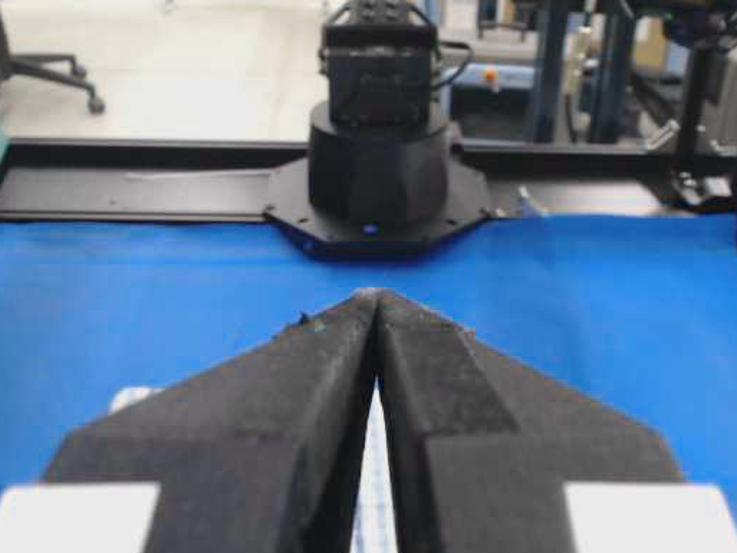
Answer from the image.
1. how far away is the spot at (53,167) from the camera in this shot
approx. 927 mm
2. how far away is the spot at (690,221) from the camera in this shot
approx. 815 mm
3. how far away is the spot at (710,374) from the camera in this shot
approx. 647 mm
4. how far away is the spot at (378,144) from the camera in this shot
approx. 731 mm
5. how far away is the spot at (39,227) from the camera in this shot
approx. 815 mm
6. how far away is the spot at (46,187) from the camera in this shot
approx. 887 mm
